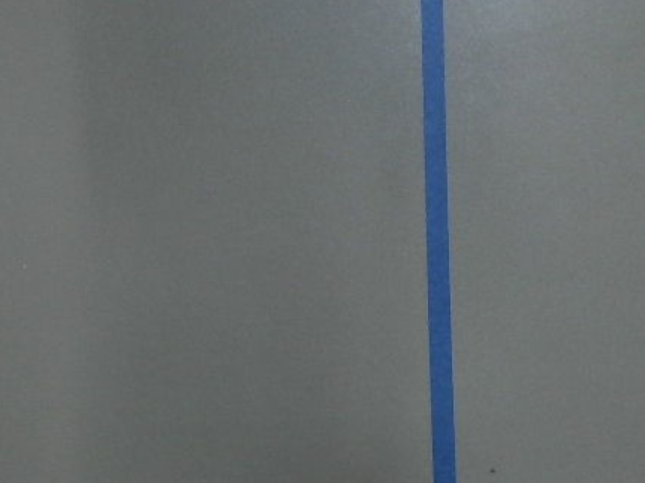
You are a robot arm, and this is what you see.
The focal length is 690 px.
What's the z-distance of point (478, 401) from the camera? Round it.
Approx. 31cm
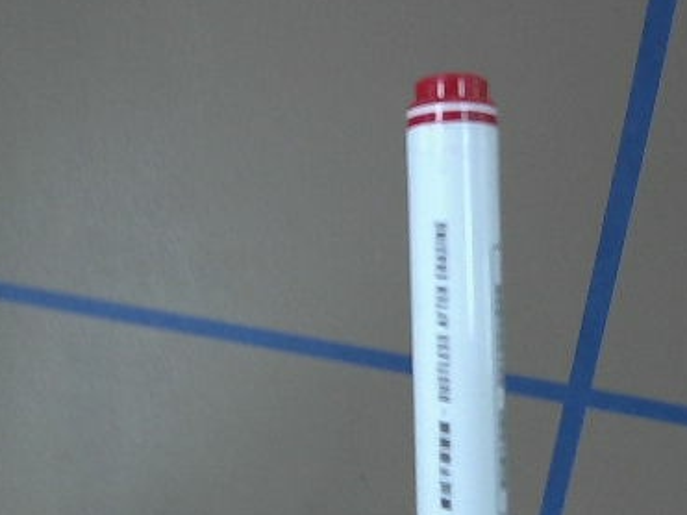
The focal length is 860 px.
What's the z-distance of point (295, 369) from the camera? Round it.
Approx. 42cm
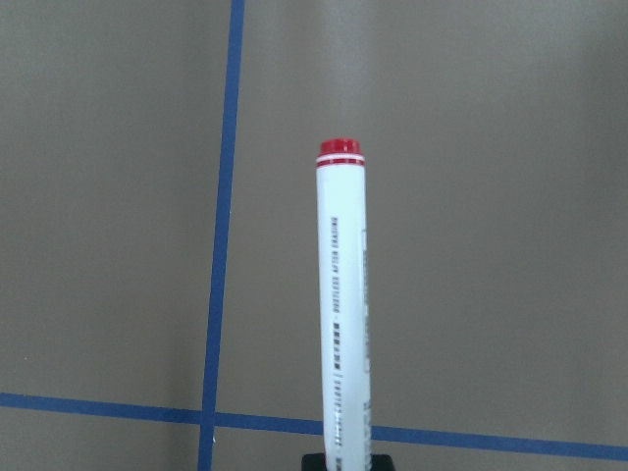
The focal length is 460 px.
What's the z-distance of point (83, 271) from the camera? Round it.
Approx. 34cm
